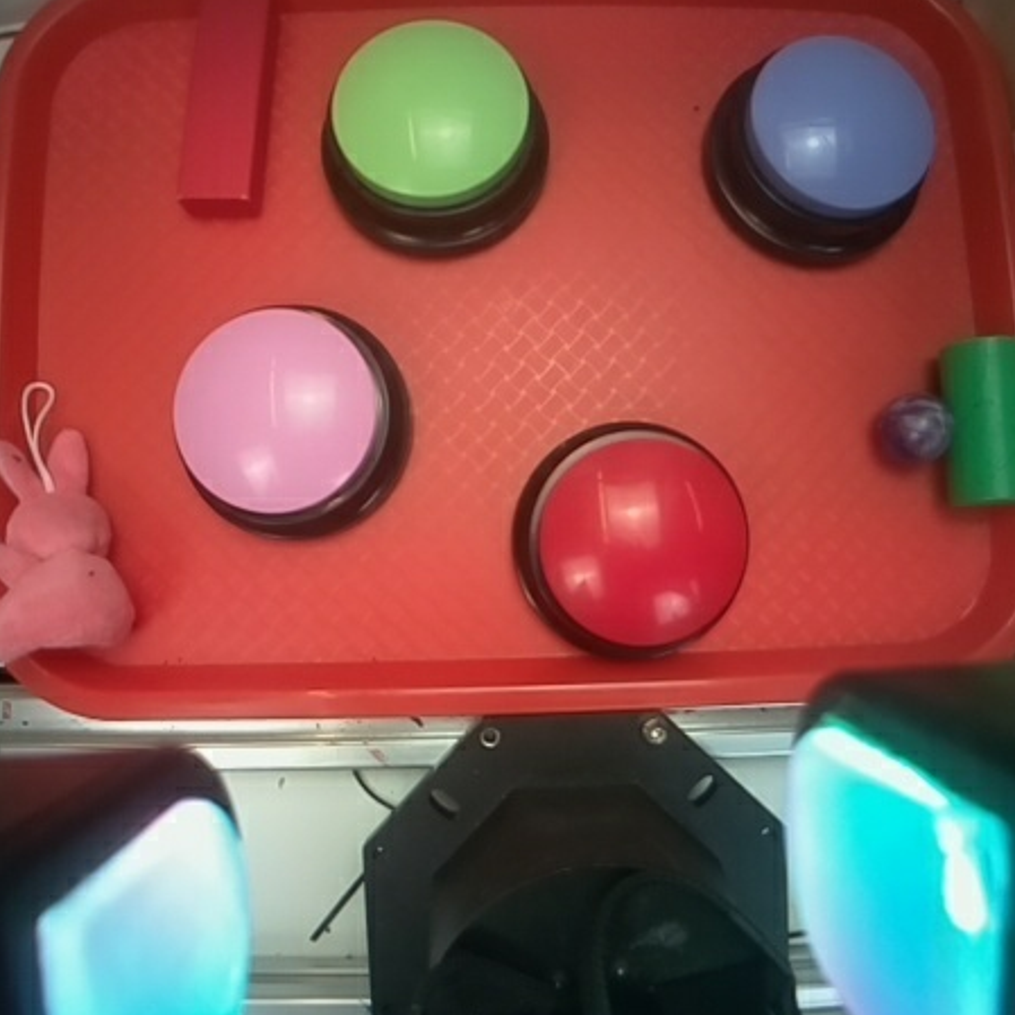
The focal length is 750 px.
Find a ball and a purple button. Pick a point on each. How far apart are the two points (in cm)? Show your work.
Ball: at (916, 432), depth ≈ 26.9 cm
Purple button: at (835, 114), depth ≈ 26.4 cm
Offset across the image ≈ 12.1 cm
Depth offset = 26.9 - 26.4 = 0.5 cm
Straight-line distance = √(offset across the image² + depth offset²) = √(12.1² + 0.5²) = 12.1 cm
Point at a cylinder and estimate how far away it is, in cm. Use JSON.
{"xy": [989, 421], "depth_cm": 26.6}
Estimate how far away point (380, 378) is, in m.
0.262
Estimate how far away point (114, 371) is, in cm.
28.8
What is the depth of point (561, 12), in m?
0.301
